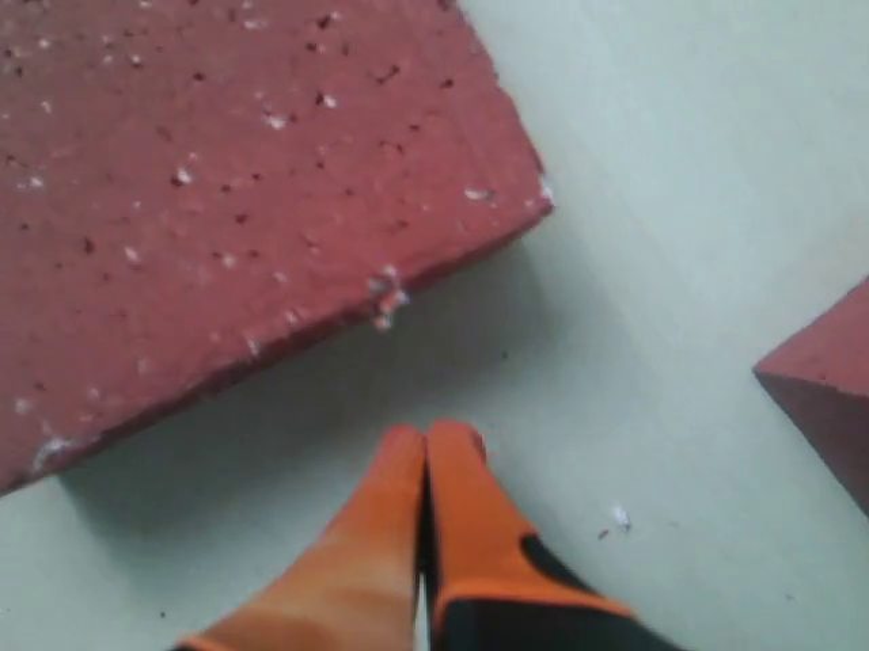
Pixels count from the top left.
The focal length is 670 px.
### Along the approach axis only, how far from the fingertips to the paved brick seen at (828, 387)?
Approximately 5 millimetres.

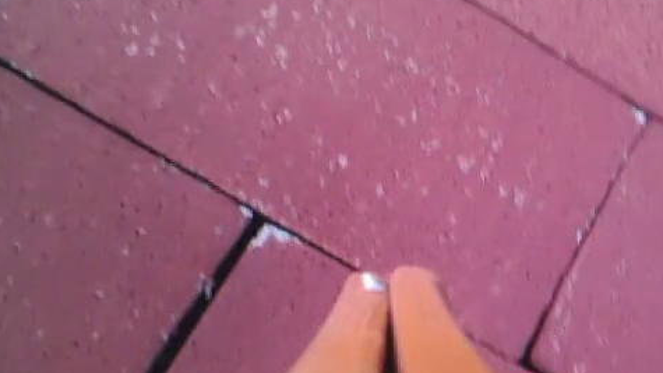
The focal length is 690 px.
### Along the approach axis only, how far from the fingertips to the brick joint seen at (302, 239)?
Approximately 124 millimetres.

